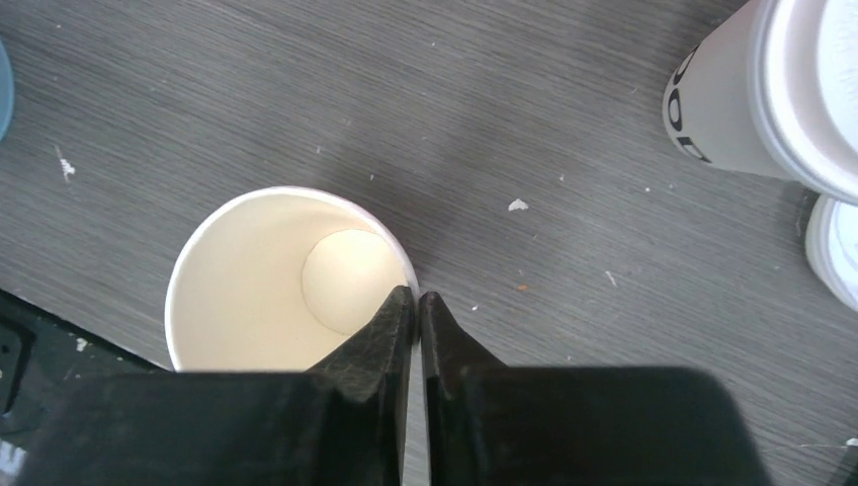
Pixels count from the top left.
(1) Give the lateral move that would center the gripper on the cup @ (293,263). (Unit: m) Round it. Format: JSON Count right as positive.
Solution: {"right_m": -0.06}
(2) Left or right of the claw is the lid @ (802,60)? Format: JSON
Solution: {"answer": "right"}
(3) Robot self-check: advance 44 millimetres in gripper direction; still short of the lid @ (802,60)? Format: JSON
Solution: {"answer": false}
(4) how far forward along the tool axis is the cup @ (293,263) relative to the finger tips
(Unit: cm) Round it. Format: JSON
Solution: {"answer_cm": 4}
